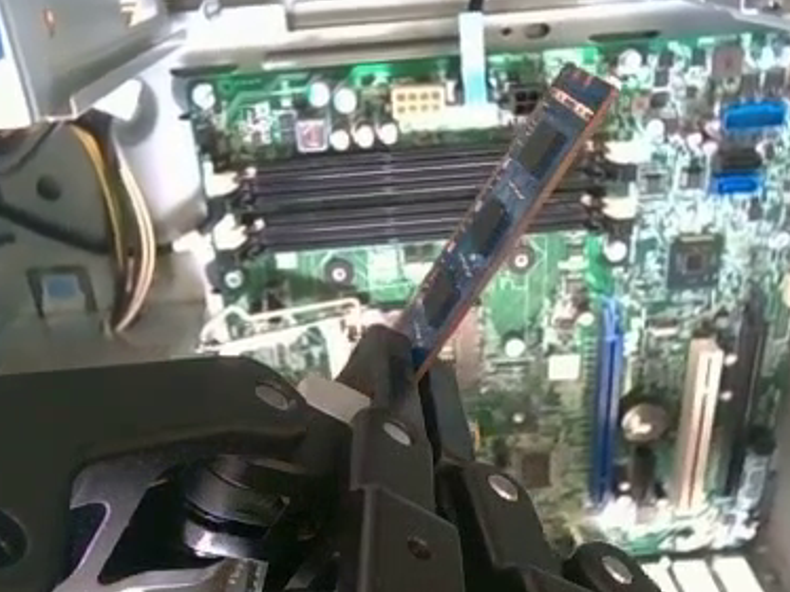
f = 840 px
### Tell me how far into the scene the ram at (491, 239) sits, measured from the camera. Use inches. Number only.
5.8

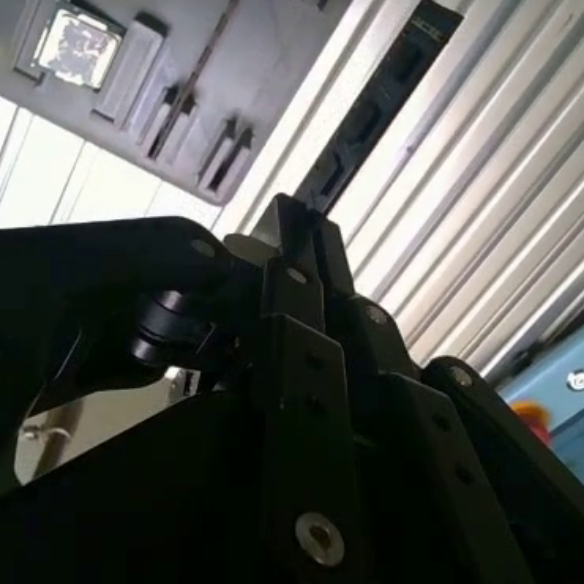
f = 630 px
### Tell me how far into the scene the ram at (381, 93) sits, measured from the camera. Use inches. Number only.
5.6

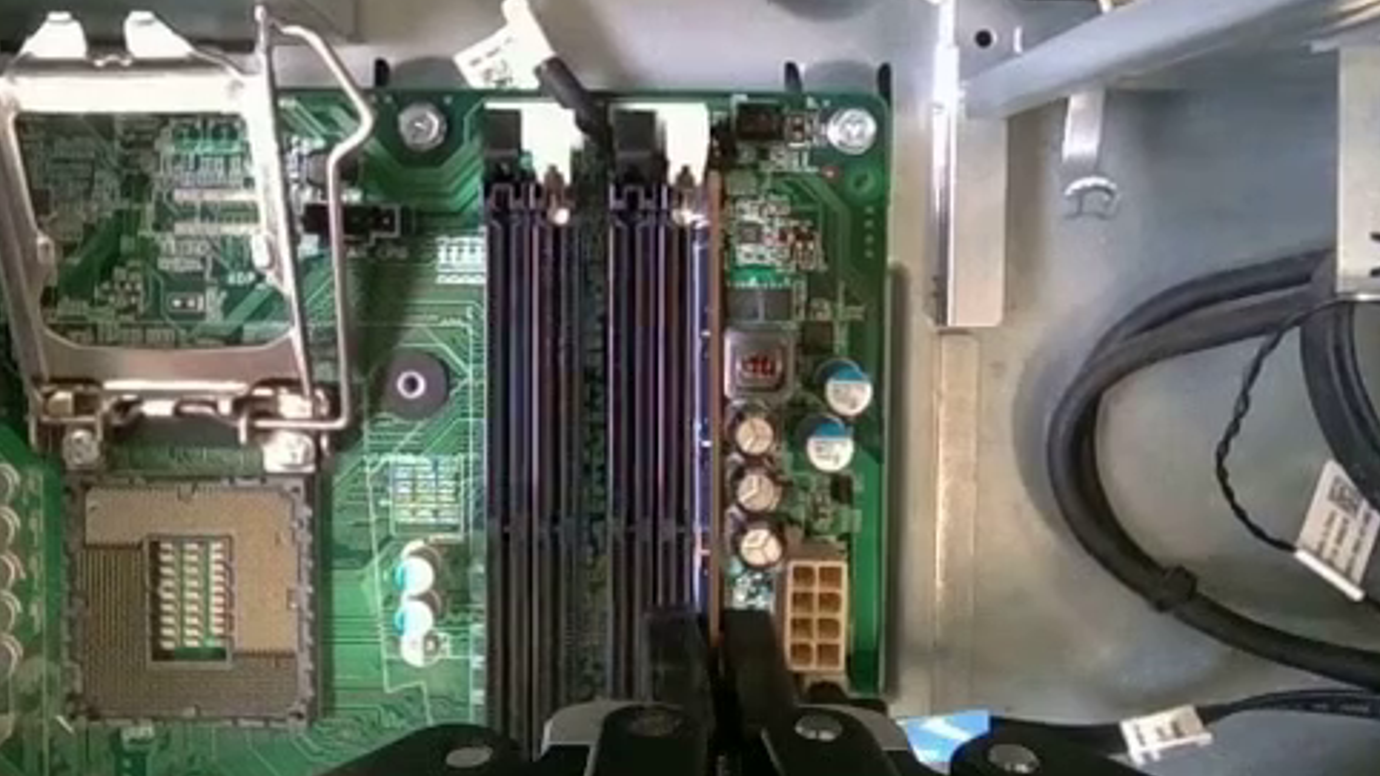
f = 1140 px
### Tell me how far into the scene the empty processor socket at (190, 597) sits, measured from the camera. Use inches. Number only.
7.6

